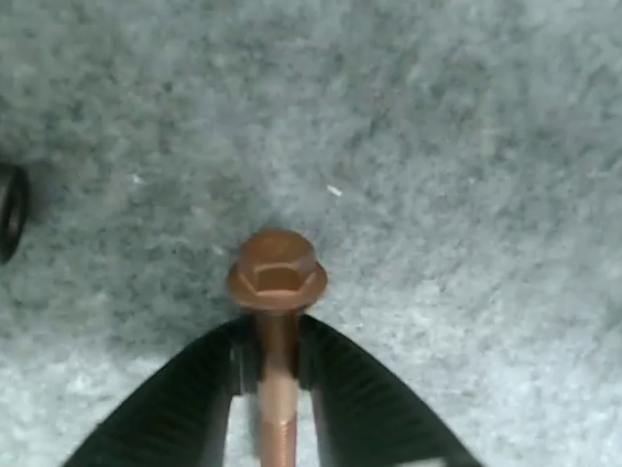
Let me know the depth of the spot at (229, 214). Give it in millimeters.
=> 105mm.
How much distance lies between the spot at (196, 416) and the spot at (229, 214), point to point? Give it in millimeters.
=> 41mm.
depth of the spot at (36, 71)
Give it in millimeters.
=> 86mm.
